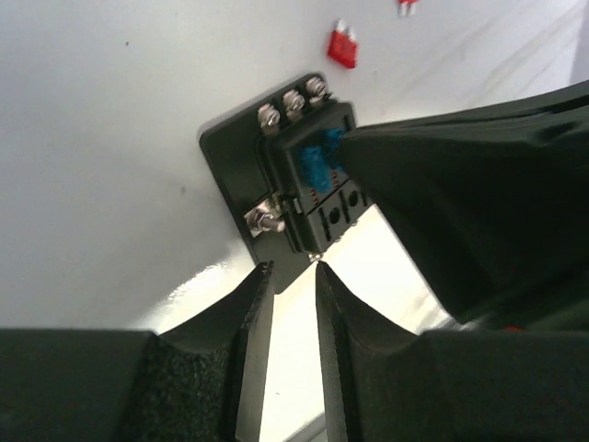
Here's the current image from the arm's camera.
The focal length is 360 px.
Q1. Camera-to-spot at column 224, row 71 range in centimeters?
A1. 13.8 centimeters.

Q2. Which is closer to where the photo was taken from, the spot at column 60, row 37 or the spot at column 251, row 227?
A2. The spot at column 60, row 37.

Q3. Depth to the spot at column 188, row 89, please. Use centimeters.
A3. 13.0 centimeters.

Q4. Estimate how far from the lens the spot at column 24, row 215 is. Use centimeters.
A4. 10.4 centimeters.

Q5. Which one is deeper in the image, the spot at column 236, row 262 or the spot at column 95, row 30?
A5. The spot at column 236, row 262.

